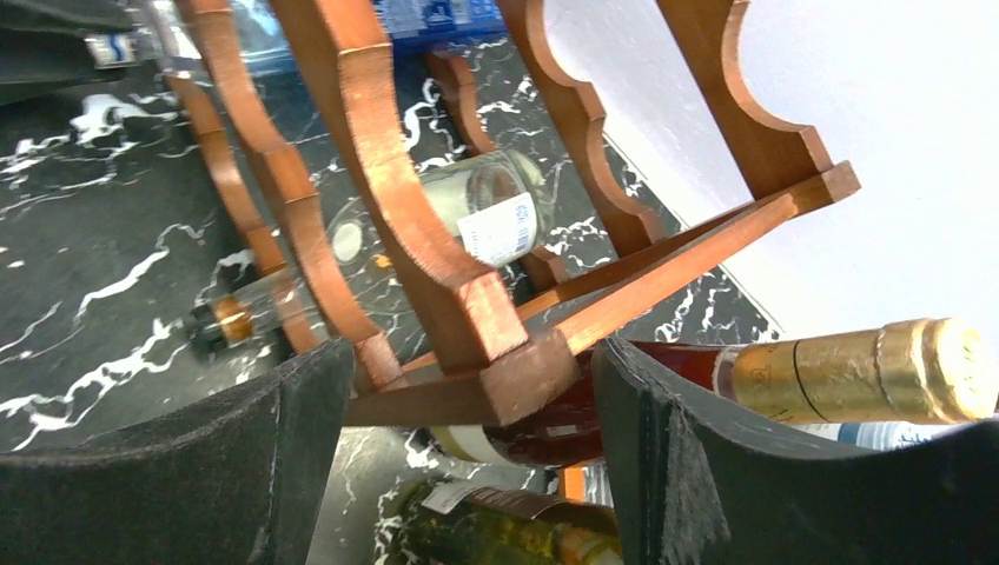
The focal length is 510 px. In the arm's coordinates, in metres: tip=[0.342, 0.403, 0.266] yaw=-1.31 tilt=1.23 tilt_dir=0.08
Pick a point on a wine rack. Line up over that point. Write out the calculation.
Wine rack: at (471, 330)
Where the gripper would land: (473, 348)
Error right in the picture ≈ -0.008 m
Error up in the picture ≈ 0.001 m
Picture right, in the arm's axes = (cos(yaw), sin(yaw)) = (cos(-1.31), sin(-1.31)) = (0.258, -0.966)
Picture up, in the arm's axes = (-sin(yaw), cos(yaw)) = (0.966, 0.258)
Move = error right * picture right + error up * picture up = -0.008 * (0.258, -0.966) + 0.001 * (0.966, 0.258) = (-0.001, 0.008) m
Goal = tip + move = (0.342, 0.403) + (-0.001, 0.008) = (0.341, 0.411) m
Length of the move = sqrt((-0.001)^2 + 0.008^2) = 0.008 m
Lined up already (within 0.02 m)? 0.008 < 0.02, so yes
